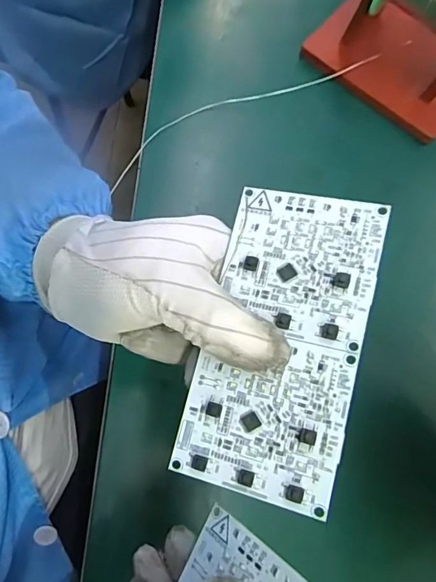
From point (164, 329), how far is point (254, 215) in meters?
0.072

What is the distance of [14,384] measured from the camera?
1.057 feet

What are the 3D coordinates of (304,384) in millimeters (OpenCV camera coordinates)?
(35, 43, 206)

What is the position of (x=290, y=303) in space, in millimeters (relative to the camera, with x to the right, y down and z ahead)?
(30, 8, 219)

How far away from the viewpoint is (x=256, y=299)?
0.722 ft

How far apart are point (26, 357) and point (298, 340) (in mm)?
247

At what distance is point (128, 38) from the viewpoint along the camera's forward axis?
680 millimetres

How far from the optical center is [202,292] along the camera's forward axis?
0.202 meters

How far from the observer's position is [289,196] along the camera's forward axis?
0.770ft

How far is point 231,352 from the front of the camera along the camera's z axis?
0.197 metres

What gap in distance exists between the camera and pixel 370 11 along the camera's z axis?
1.355 feet

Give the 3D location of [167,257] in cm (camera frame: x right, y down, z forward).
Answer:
(-2.6, -1.3, 21.2)

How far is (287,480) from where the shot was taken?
193 mm

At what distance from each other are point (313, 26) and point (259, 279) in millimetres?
333

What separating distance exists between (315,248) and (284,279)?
0.020 m

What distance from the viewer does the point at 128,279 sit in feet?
0.673
